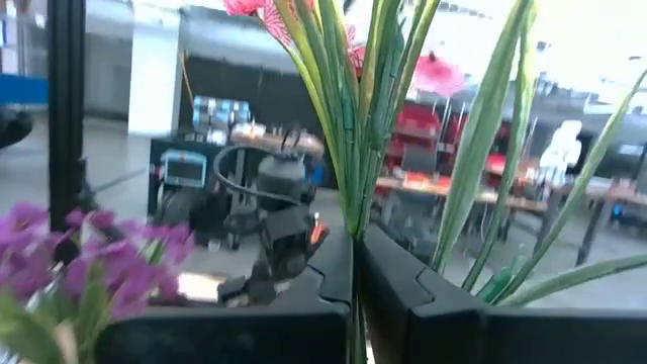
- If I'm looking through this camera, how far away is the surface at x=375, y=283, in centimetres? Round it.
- Roughly 8 cm
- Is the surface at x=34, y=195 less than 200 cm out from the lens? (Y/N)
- N
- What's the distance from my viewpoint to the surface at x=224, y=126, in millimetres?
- Roughly 2517 mm
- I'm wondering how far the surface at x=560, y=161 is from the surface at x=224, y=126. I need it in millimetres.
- Roughly 3109 mm
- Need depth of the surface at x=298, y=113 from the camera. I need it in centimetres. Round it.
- Roughly 431 cm
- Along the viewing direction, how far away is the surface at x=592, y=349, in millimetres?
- Roughly 35 mm
